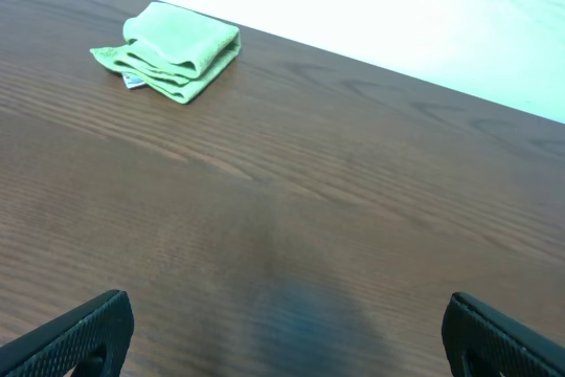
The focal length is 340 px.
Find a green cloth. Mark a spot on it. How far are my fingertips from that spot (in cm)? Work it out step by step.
Where the fingertips would meet: at (281, 310), depth ~ 9.5 cm
Green cloth: at (181, 47), depth ~ 38.9 cm
Ahead = object depth - fingertip depth = 38.9 - 9.5 = 29.4 cm
Right of the fingertips ~ -11.8 cm
Down from the fingertips ~ -19.7 cm
Straight-line distance = sqrt(ahead**2 + right**2 + down**2) = sqrt(29.4**2 + (-11.8)**2 + (-19.7)**2) = 37.3 cm
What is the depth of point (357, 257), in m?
0.29
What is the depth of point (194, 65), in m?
0.38
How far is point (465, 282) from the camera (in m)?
0.29
